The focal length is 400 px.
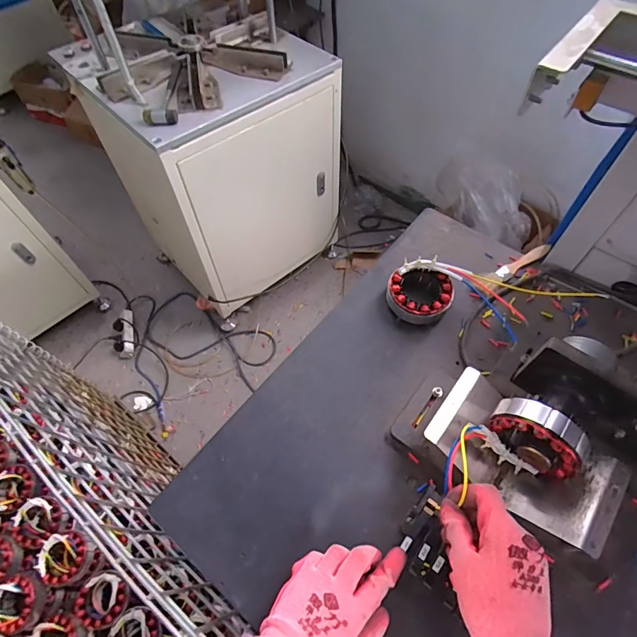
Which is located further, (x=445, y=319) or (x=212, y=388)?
(x=212, y=388)

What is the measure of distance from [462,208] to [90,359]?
1.344 meters

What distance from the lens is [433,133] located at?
163.5 cm

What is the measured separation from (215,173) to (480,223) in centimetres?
79.9

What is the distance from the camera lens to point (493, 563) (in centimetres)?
29.7

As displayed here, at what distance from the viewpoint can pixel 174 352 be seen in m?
1.425

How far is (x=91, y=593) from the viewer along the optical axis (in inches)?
28.64

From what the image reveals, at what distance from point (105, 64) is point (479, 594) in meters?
1.235

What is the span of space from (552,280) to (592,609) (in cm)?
39.7

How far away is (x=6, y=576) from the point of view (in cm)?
72.2

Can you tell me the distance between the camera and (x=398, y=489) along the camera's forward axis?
448mm

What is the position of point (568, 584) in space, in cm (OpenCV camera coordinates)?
(24.9, 26.6, 40.1)

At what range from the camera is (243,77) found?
3.245ft

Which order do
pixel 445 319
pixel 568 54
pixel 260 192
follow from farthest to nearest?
pixel 260 192
pixel 445 319
pixel 568 54

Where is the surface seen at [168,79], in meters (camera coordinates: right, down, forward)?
(-0.361, -0.576, 0.967)

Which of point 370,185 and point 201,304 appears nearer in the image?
point 201,304

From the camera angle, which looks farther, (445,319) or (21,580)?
(21,580)

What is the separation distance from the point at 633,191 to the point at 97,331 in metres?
1.590

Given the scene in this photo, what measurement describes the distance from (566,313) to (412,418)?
10.87 inches

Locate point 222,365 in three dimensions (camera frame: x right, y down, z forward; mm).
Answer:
(-330, 161, 1376)

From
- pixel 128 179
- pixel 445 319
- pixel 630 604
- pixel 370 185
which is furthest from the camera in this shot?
pixel 370 185

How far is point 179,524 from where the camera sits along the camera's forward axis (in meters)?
0.430

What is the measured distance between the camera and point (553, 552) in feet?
1.354
